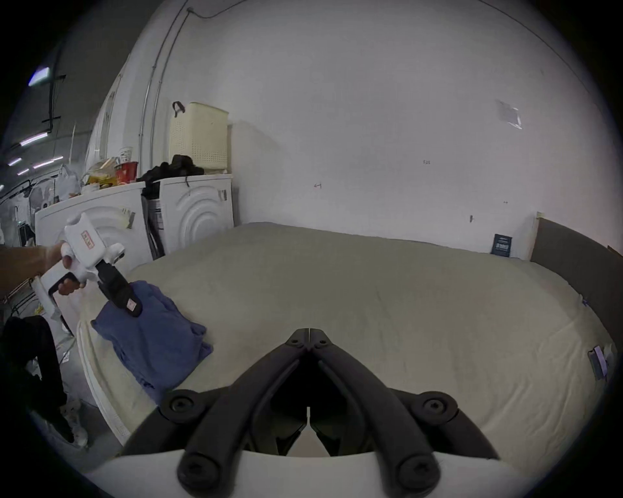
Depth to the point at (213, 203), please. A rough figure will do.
1.03 m.
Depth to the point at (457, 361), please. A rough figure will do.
0.22 m.
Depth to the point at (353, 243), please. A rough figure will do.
0.88 m.
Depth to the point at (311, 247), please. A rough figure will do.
0.79 m.
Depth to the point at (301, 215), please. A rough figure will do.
1.20 m.
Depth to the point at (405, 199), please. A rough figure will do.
0.96 m.
